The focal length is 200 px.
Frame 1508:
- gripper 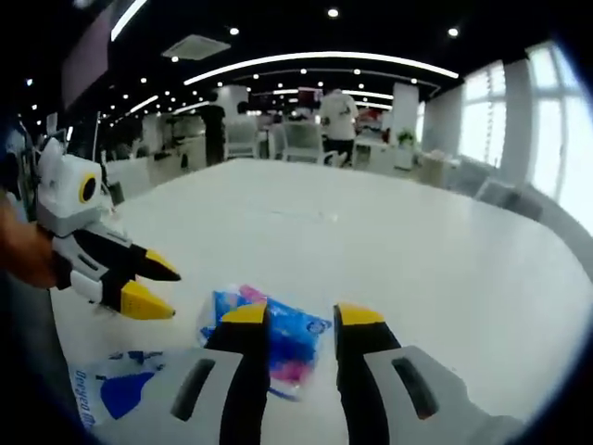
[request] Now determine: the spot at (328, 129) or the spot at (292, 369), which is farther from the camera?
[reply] the spot at (328, 129)
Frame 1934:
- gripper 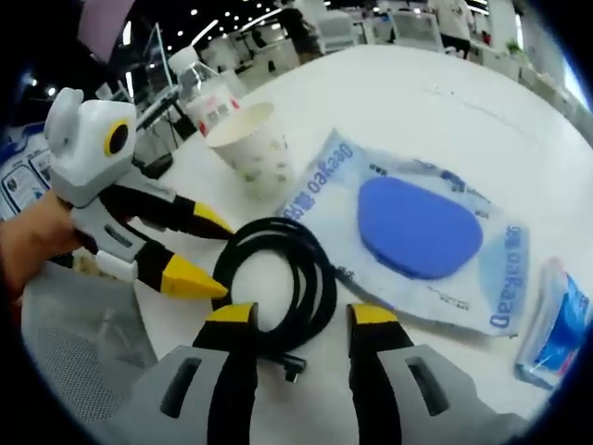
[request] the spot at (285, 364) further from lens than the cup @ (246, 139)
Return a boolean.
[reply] false
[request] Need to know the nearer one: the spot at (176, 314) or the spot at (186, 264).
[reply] the spot at (186, 264)
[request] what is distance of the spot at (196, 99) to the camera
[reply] 0.16 m
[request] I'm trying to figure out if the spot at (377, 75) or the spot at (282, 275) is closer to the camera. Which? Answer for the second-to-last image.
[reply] the spot at (282, 275)
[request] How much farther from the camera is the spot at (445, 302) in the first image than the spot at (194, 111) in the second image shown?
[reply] 0.06 m
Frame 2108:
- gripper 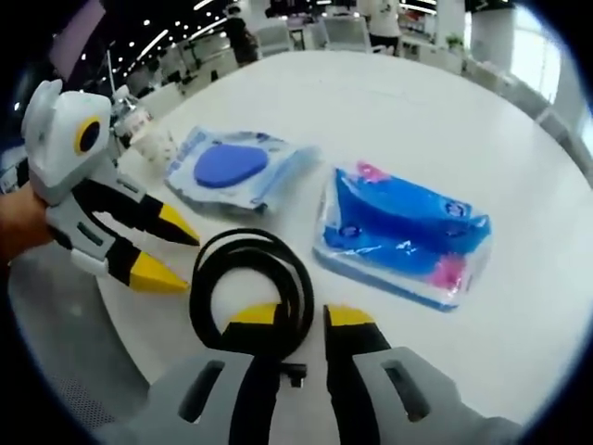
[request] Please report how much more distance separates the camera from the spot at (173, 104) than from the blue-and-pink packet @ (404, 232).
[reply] 1.32 m
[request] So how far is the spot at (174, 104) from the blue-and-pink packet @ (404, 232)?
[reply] 2.24 m
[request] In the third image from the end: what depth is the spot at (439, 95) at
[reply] 3.43 m
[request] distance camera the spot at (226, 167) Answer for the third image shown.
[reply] 0.22 m
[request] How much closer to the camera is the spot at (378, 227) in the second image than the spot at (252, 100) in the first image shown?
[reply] 2.91 m
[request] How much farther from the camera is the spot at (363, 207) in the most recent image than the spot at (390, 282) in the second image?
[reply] 0.03 m
